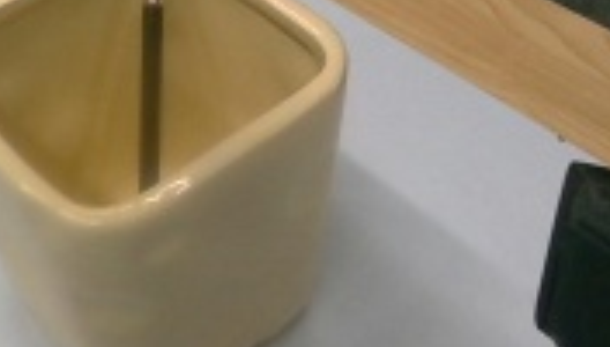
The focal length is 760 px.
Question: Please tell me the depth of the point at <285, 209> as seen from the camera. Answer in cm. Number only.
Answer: 18.7

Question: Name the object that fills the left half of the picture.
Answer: A glossy cream ceramic cup

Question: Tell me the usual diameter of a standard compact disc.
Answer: A standard compact disc is 12 centimetres across.

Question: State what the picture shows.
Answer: A cream, rounded-square ceramic container with a thin dark rod inside stands on a pale surface, with a dark object at the right edge.

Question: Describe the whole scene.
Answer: A shiny cream container with rounded corners sits on a whitish surface, with a thin dark rod visible inside it. A light wood-grain area crosses the top right corner, and part of a dark object shows at the right edge. The container casts a soft shadow to its right.

